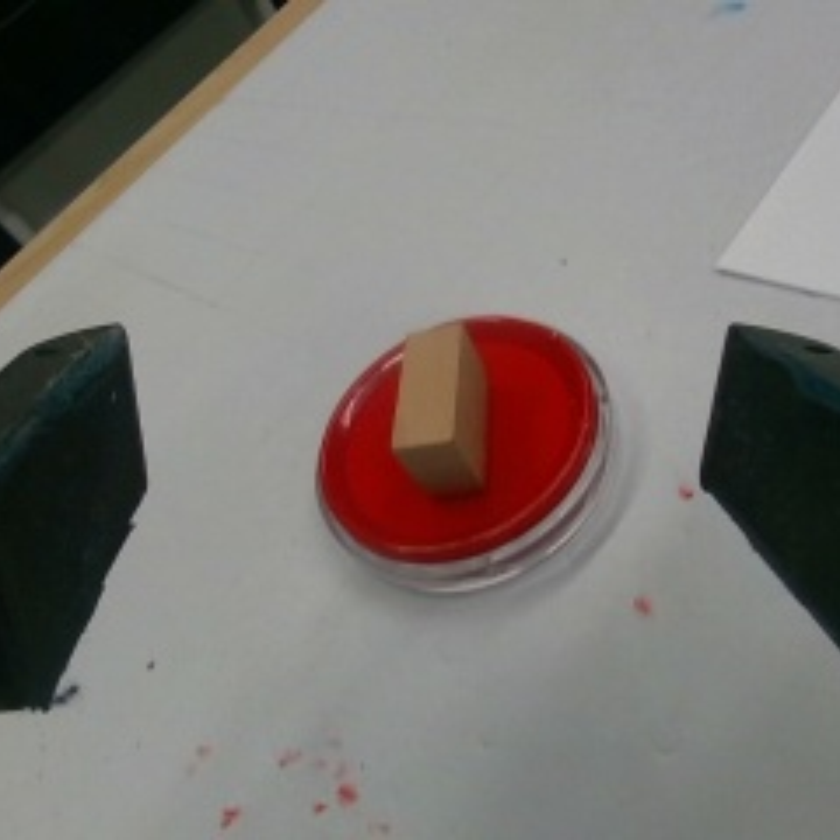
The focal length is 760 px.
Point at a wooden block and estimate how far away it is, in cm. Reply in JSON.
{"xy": [439, 435], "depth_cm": 16.7}
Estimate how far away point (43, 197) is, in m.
1.625
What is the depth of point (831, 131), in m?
0.222
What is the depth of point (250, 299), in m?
0.302
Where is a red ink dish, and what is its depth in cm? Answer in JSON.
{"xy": [453, 544], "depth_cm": 17.6}
